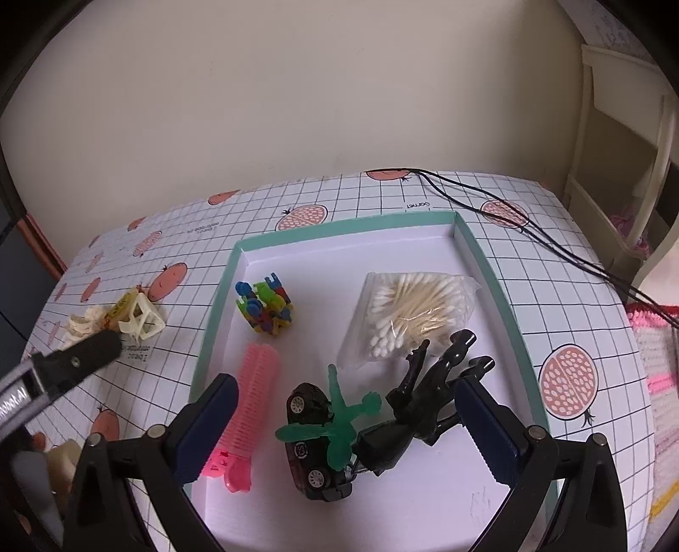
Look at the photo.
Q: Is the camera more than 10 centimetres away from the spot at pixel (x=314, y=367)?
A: Yes
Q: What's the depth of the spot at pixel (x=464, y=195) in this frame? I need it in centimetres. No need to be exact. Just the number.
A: 30
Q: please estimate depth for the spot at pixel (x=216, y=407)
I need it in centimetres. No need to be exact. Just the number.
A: 8
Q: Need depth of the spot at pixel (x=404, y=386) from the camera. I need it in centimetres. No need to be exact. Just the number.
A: 14
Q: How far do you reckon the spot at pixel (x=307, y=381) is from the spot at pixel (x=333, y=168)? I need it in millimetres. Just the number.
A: 368
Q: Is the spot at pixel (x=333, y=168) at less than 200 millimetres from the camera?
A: No
